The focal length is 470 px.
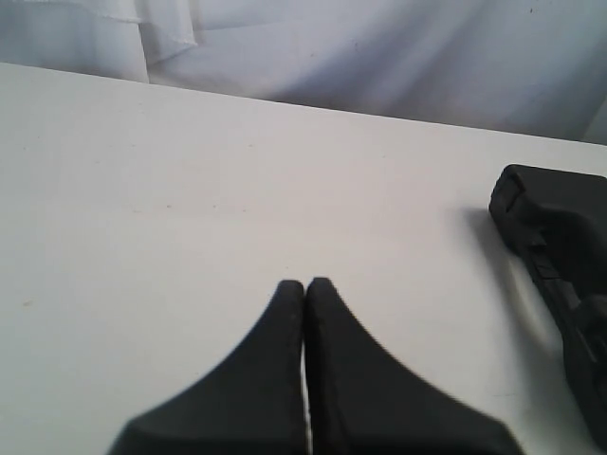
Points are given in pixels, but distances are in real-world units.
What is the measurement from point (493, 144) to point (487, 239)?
0.23 m

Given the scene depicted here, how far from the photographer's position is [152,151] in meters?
0.54

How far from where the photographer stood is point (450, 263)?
1.376 ft

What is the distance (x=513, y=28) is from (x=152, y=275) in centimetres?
72.3

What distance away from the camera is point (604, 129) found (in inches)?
33.10

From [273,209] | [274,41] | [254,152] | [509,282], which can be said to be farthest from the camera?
[274,41]

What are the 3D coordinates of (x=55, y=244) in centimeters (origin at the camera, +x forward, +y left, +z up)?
(39.5, 20.7, -3.2)

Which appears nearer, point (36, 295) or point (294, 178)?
point (36, 295)

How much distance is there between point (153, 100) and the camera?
2.149ft

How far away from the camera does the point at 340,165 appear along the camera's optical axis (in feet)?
1.81

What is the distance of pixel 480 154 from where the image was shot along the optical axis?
0.61 metres

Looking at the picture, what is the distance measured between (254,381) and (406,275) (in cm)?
34.7

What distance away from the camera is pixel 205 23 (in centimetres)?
83.2

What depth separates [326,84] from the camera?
86.3 centimetres

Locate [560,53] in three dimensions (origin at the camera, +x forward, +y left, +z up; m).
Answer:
(0.801, -0.438, 0.260)

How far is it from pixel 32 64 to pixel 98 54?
0.13 meters

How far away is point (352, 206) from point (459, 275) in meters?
0.13

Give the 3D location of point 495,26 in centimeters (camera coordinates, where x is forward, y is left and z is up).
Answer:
(79.2, -32.5, 30.3)

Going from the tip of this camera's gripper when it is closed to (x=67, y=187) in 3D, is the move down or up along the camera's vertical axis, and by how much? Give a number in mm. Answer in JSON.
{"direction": "up", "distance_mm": 51}

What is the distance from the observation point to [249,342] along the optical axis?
84 mm

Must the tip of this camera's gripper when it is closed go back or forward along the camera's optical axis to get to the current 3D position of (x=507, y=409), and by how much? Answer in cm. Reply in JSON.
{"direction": "forward", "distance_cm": 18.4}

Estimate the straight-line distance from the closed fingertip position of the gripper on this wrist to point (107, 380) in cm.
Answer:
22.9

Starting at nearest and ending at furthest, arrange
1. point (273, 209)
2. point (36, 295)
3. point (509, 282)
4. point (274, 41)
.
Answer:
point (36, 295)
point (509, 282)
point (273, 209)
point (274, 41)

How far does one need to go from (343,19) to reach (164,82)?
0.36 metres

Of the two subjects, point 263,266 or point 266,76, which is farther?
point 266,76

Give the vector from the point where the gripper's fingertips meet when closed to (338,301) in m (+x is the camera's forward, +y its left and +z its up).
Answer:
(-0.018, -0.006, 0.011)

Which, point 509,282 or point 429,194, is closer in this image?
point 509,282
